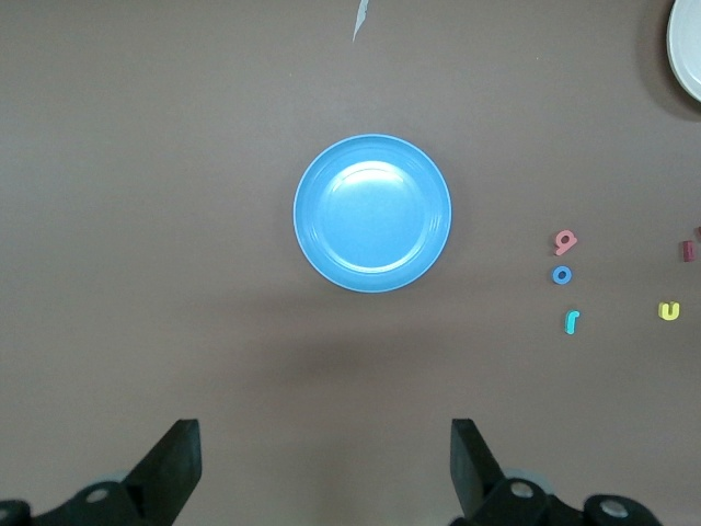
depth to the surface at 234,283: 57.2 cm
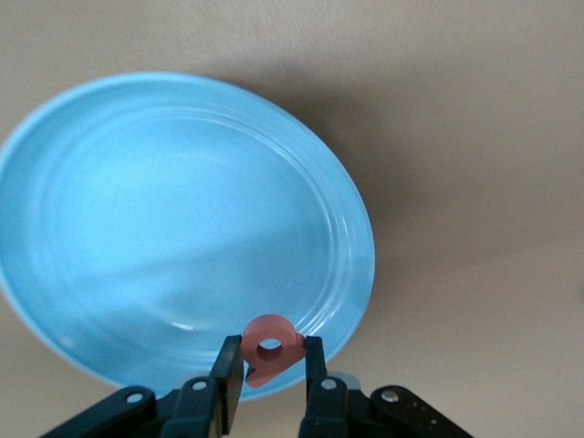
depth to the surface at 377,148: 18.7 cm
